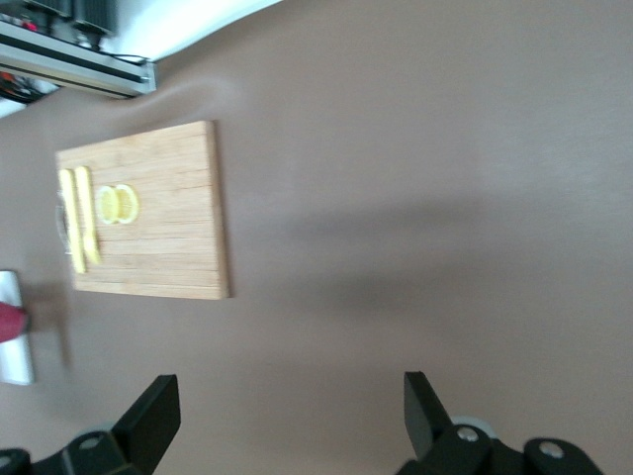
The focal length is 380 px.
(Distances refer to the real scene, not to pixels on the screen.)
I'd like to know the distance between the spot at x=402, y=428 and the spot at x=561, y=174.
12.3 inches
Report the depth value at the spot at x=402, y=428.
17.0 inches
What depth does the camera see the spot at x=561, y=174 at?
13.3 inches
